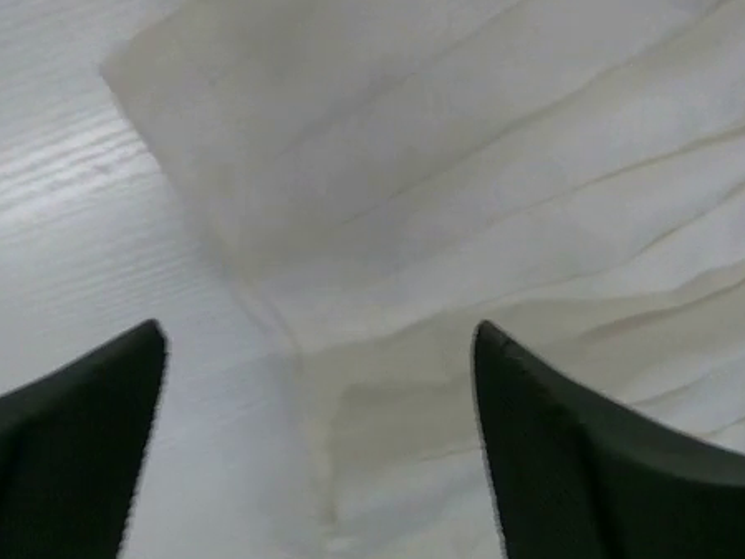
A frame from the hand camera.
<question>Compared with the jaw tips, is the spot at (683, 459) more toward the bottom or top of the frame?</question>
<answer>bottom</answer>
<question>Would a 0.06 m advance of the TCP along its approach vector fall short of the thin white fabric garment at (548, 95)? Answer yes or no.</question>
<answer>yes</answer>
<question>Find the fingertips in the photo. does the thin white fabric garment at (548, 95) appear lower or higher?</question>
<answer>higher</answer>
